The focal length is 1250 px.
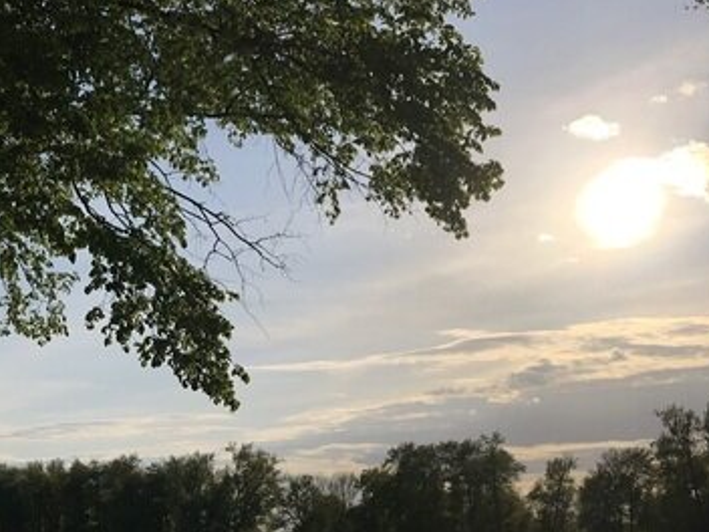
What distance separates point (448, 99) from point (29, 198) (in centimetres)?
416

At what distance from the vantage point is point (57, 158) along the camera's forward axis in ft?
37.4

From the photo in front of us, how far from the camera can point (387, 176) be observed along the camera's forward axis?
1238cm

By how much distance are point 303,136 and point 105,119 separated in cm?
209

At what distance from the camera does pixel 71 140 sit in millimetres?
11183

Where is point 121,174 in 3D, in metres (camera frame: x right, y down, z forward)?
(-2.14, -0.84, 11.50)

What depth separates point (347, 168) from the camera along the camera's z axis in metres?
12.7

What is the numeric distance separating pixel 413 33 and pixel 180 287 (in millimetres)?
3255

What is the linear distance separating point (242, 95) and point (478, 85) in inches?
87.1

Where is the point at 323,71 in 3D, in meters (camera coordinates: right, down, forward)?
(-0.29, -1.67, 11.14)

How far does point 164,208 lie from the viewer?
1355cm

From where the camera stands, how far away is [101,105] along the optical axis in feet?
35.4

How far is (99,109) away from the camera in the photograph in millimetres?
10832

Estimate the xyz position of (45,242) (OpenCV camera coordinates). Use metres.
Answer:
(-3.62, -0.28, 14.48)

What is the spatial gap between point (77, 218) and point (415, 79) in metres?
3.65

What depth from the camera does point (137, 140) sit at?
43.0 ft

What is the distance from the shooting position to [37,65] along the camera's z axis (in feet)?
32.7
